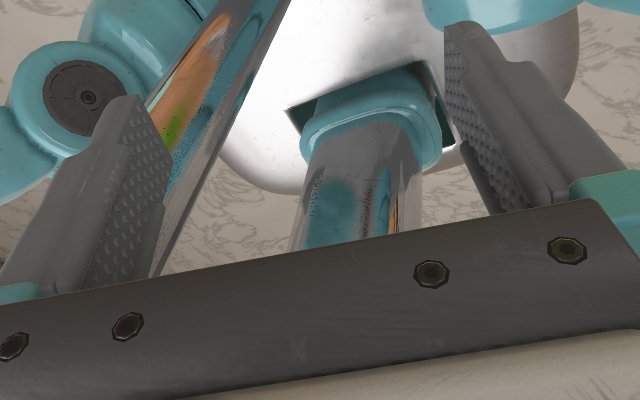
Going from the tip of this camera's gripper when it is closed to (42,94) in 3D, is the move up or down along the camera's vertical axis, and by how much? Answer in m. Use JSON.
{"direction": "up", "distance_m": 0.053}

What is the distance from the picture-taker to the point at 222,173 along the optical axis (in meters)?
2.062

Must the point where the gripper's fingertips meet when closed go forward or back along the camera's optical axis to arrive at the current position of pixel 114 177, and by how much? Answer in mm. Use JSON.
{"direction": "back", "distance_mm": 34}

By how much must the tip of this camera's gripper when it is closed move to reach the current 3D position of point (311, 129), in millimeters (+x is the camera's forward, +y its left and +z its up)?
(406, 3, 52)

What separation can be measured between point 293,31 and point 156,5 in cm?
14.8

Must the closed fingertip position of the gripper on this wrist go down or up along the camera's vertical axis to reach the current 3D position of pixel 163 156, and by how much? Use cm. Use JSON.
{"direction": "down", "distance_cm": 1.8}

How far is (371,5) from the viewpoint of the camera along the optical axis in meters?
0.483

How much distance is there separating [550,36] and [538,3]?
26.9 centimetres

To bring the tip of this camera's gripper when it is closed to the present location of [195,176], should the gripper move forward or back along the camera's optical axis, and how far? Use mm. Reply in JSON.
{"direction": "forward", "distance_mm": 90}

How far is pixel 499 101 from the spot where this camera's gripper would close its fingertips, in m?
0.067

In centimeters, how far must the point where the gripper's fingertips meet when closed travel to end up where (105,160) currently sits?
6.1

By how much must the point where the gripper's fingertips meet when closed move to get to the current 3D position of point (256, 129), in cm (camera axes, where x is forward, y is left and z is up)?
(47.9, 7.9, 6.3)

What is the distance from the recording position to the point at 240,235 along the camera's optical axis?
7.772 ft

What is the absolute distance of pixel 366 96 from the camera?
53.3 cm

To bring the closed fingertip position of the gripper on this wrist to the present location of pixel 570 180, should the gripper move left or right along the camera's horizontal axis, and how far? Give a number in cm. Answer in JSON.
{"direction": "right", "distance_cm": 5.2}

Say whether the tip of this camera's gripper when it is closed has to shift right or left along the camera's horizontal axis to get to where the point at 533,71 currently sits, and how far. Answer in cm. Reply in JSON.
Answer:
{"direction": "right", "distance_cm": 5.8}

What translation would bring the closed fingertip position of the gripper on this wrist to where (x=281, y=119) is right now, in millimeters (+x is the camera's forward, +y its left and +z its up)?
(459, 43, 73)

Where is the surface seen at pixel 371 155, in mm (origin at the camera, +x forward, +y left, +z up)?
(473, -52, 45)

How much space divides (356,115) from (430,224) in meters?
1.635

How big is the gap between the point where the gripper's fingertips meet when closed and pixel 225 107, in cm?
13.7
